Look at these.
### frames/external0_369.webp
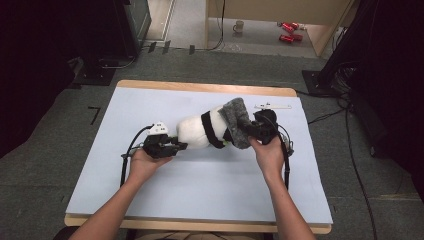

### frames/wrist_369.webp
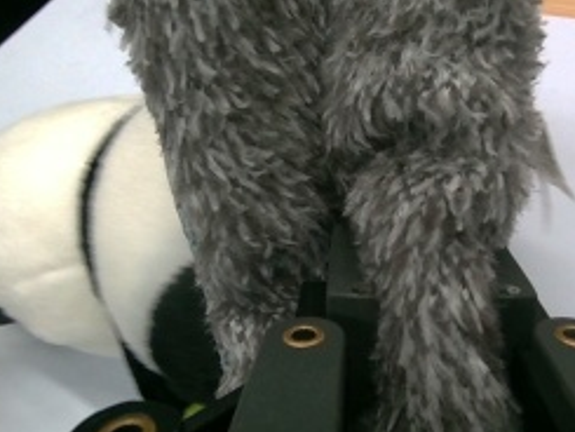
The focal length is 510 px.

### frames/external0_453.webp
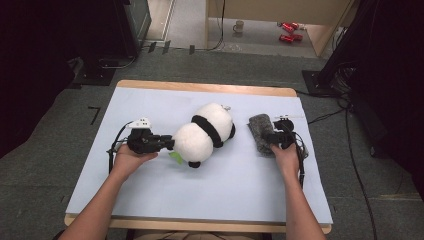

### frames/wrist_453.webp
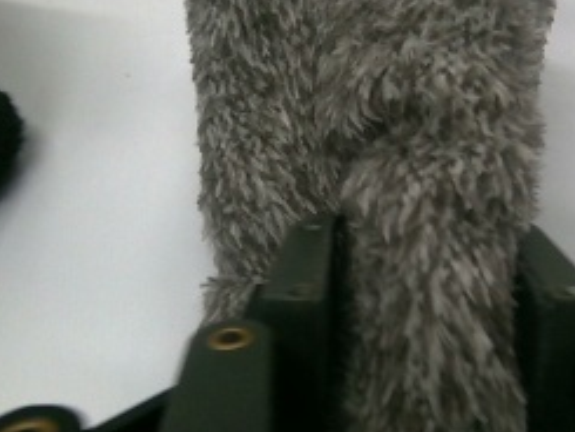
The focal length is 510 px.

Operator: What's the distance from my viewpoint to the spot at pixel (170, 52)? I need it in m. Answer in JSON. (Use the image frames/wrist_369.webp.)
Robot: {"estimate_m": 0.094}
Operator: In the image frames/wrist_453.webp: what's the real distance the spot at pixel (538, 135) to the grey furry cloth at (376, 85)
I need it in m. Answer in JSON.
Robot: {"estimate_m": 0.029}
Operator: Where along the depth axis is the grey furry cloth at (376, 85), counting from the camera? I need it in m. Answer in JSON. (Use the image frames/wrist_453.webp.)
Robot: {"estimate_m": 0.084}
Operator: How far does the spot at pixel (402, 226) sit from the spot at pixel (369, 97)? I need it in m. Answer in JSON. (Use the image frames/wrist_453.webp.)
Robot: {"estimate_m": 0.023}
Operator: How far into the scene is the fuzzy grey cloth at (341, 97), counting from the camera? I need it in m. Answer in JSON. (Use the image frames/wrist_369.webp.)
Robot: {"estimate_m": 0.089}
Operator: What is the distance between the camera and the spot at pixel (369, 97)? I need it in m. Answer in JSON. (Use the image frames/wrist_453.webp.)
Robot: {"estimate_m": 0.085}
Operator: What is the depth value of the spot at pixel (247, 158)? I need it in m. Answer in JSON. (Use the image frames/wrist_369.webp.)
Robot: {"estimate_m": 0.097}
